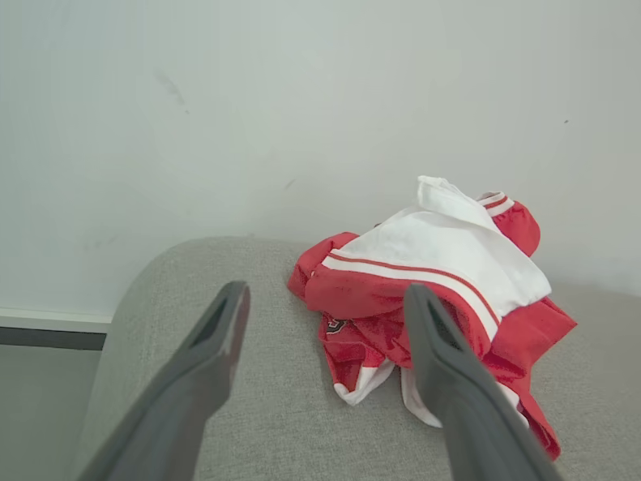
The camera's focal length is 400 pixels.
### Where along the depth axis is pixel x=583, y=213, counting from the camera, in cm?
The depth is 69.6 cm.

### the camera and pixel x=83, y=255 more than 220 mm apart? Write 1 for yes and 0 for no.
1

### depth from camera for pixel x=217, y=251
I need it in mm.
The camera is 389 mm from pixel x=217, y=251.

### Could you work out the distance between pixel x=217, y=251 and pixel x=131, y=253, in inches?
9.4 in or so.

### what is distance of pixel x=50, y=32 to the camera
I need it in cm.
Pixel x=50, y=32 sits about 40.3 cm away.

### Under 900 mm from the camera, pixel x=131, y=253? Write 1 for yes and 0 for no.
1

